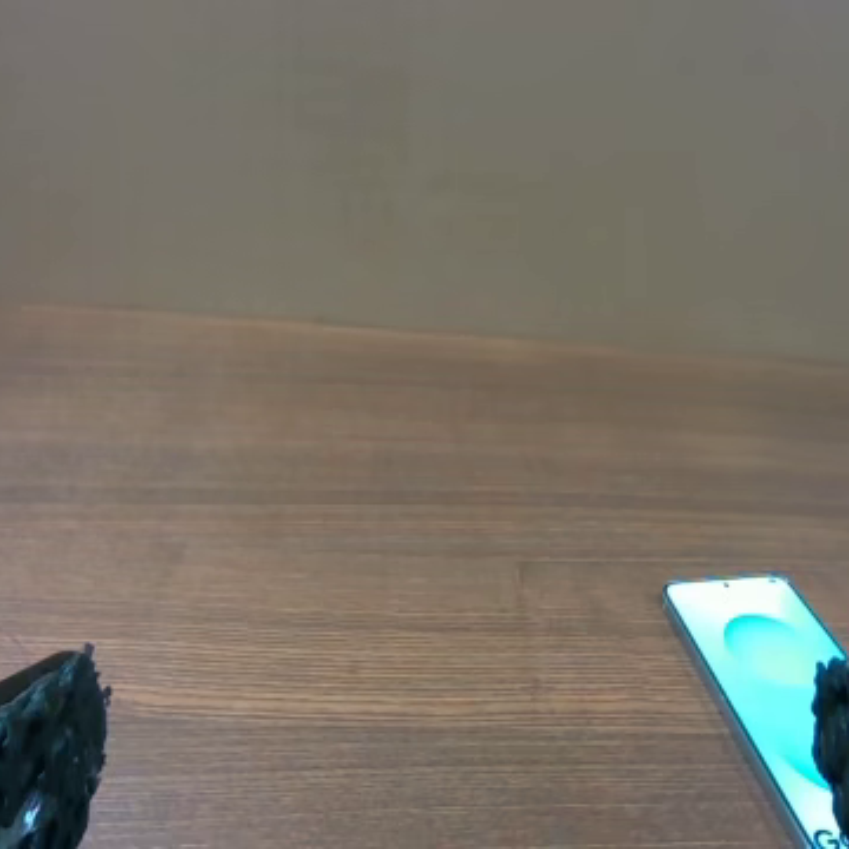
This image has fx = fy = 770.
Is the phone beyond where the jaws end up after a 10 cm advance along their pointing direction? yes
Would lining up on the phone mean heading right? yes
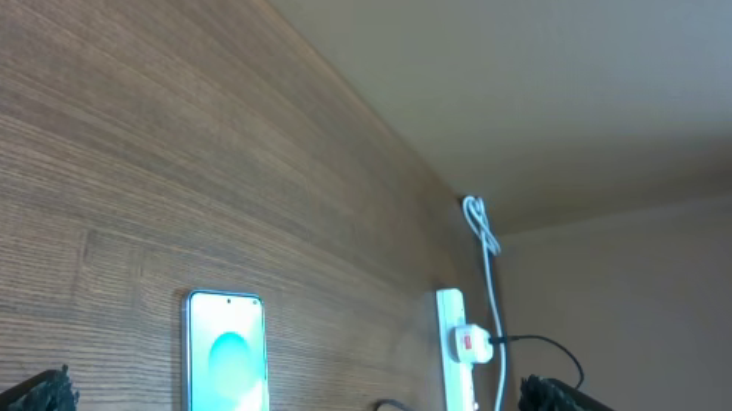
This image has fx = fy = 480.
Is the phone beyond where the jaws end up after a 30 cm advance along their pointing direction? no
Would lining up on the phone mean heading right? no
